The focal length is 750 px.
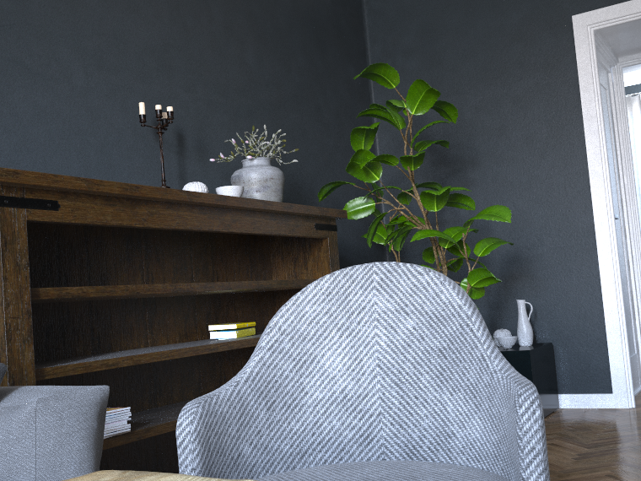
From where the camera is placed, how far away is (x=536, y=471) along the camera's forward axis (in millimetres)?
1168

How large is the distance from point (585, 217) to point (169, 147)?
96.6 inches

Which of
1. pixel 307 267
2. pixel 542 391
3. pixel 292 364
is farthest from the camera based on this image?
pixel 542 391

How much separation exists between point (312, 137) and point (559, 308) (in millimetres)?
1772

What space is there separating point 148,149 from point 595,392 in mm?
2849

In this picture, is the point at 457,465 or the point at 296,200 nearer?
the point at 457,465

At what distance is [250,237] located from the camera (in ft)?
12.0

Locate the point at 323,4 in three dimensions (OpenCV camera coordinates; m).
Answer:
(0.02, -1.46, 4.67)

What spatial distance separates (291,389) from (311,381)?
0.05 metres

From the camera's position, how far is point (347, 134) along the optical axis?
4.75 m

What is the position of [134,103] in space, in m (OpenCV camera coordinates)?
(-0.78, -0.58, 3.16)

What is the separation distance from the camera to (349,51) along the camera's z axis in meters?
4.90

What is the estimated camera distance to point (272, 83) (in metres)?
4.07

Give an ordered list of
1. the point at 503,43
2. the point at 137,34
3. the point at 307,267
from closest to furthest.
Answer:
the point at 137,34
the point at 307,267
the point at 503,43

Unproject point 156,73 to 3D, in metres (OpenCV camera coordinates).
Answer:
(-0.72, -0.73, 3.29)

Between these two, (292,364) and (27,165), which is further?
(27,165)

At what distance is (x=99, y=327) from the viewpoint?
2801 mm

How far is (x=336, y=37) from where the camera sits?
476cm

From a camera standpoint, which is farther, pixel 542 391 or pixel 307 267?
pixel 542 391

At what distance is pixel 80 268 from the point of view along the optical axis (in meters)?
2.76

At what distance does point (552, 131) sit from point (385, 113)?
1237 millimetres

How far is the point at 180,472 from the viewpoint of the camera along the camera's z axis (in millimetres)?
1339

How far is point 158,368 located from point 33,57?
50.4 inches
